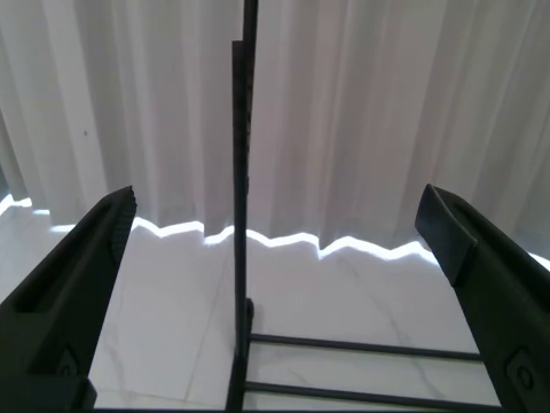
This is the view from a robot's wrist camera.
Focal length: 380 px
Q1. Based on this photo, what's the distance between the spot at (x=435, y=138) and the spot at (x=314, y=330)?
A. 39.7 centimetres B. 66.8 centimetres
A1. B

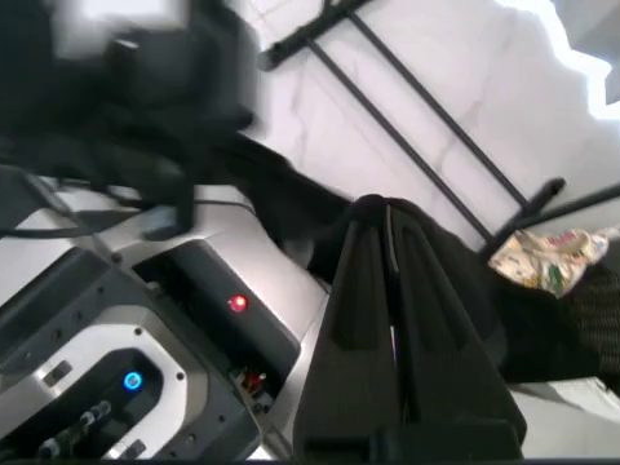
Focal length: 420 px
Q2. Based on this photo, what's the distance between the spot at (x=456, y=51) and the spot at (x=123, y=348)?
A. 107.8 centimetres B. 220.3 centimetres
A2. A

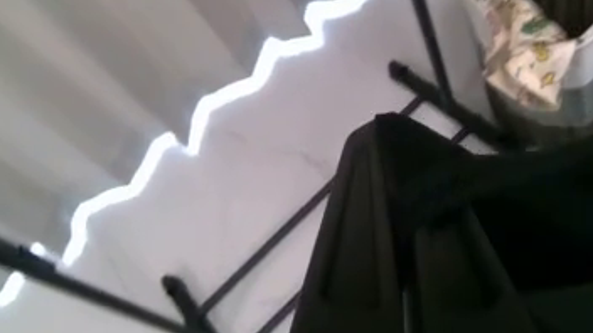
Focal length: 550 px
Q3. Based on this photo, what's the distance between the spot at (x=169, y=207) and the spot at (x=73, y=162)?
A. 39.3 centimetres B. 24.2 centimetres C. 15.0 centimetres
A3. B

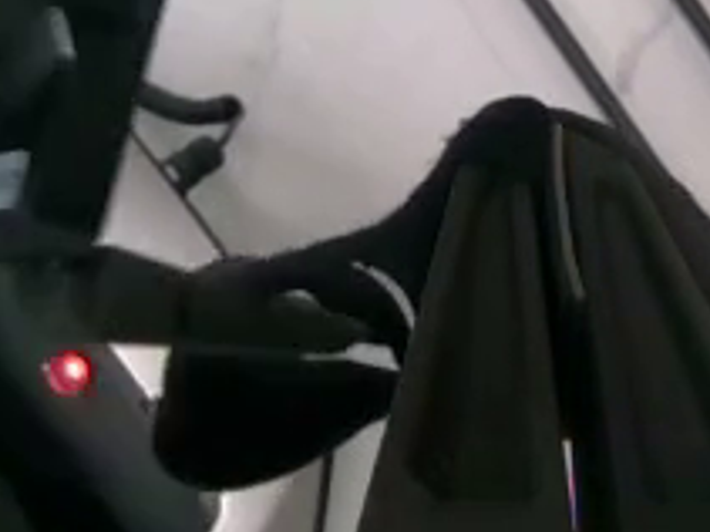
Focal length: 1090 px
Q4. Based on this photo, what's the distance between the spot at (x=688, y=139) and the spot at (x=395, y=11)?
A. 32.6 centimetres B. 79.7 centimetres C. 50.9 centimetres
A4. A

